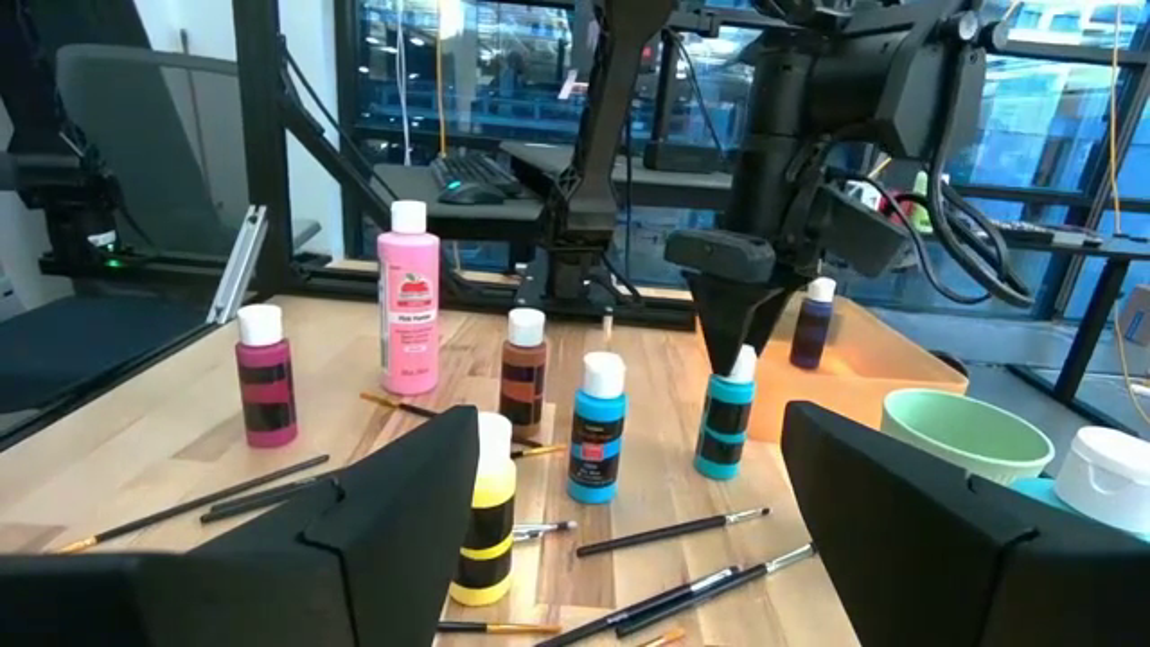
Operator: Where along the depth axis is the tall pink bottle at (405,245), counting from the camera? A rough figure will do.
Robot: 47cm.
Operator: width of the tall pink bottle at (405,245)? A rough figure will do.
Robot: 5cm.
Operator: Need the tall pink bottle at (405,245)'s length. A rough figure will do.
Robot: 16cm.
Operator: I need to know which of the green cup and the yellow bottle at (480,583) is farther from the camera.
Robot: The green cup.
